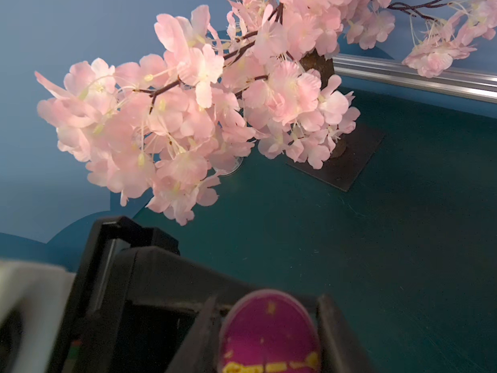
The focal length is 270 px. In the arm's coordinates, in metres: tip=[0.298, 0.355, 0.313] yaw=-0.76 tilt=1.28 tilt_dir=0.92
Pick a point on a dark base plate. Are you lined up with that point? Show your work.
Dark base plate: at (339, 172)
Spot straight below the gripper: (265, 316)
Offset right in the image ≈ 0.038 m
Offset up in the image ≈ 0.311 m
Image right, in the arm's axes = (cos(yaw), sin(yaw)) = (cos(-0.76), sin(-0.76)) = (0.725, -0.689)
Image up, in the arm's axes = (-sin(yaw), cos(yaw)) = (0.689, 0.725)
Move = offset right * image right + offset up * image up = 0.038 * (0.725, -0.689) + 0.311 * (0.689, 0.725) = (0.242, 0.199) m
Target = tip + move = (0.298, 0.355) + (0.242, 0.199) = (0.540, 0.554) m
Length of the move = sqrt(0.242^2 + 0.199^2) = 0.313 m
Lined up (within 0.02 m)? 0.313 >= 0.02, so no
